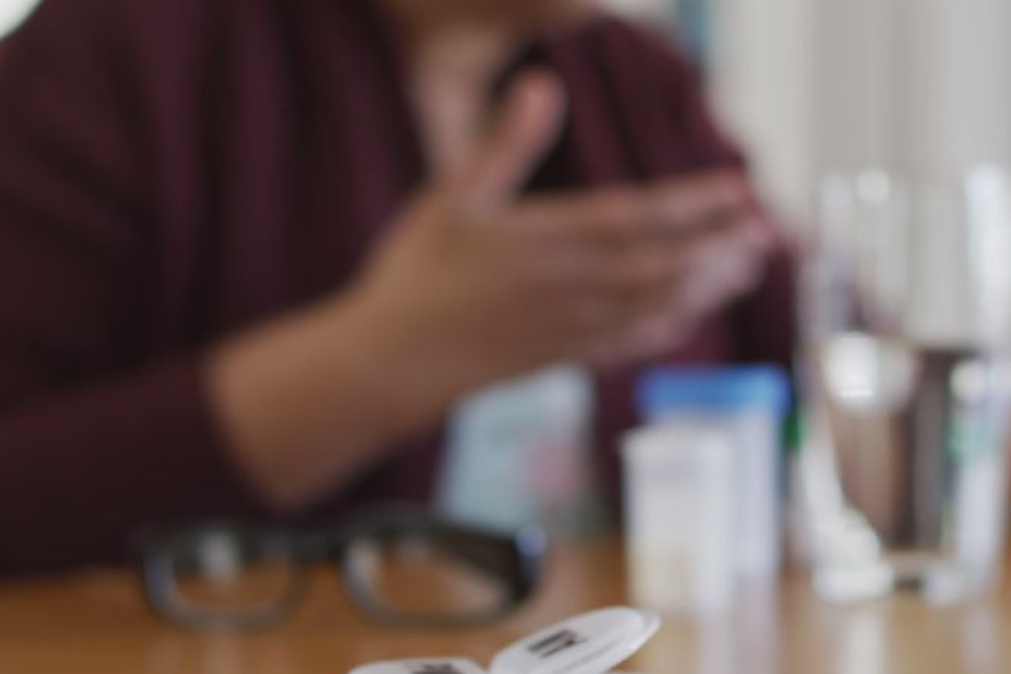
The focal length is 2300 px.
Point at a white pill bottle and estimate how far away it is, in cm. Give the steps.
Location: (747, 440)
Edges: (706, 368), (779, 570)
Size in pixels = sqrt((779 - 706)^2 + (570 - 368)^2) = 215 px
Real size ≈ 7.6 cm
Distance from the camera = focal length * real size / size in pixels = 2300 * 7.6 / 215 = 81.3 cm
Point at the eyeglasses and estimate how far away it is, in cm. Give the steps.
Location: (365, 554)
Edges: (141, 571), (542, 568)
Size in pixels = sqrt((542 - 141)^2 + (571 - 568)^2) = 401 px
Real size ≈ 13.2 cm
Distance from the camera = focal length * real size / size in pixels = 2300 * 13.2 / 401 = 75.7 cm
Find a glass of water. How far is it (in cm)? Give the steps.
Location: (910, 383)
Edges: (899, 589), (922, 179)
Size in pixels = sqrt((922 - 899)^2 + (589 - 179)^2) = 411 px
Real size ≈ 13.4 cm
Distance from the camera = focal length * real size / size in pixels = 2300 * 13.4 / 411 = 75.0 cm
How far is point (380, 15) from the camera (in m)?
1.119
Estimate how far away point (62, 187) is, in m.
0.958
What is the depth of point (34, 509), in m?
0.877
